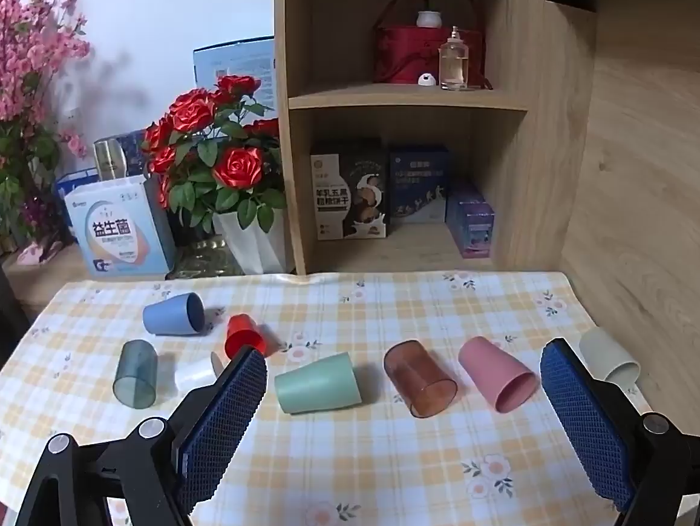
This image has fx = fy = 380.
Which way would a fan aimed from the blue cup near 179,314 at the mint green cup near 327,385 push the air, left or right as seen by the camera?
right
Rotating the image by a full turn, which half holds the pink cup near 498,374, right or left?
right
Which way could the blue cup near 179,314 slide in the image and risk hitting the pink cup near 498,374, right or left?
right
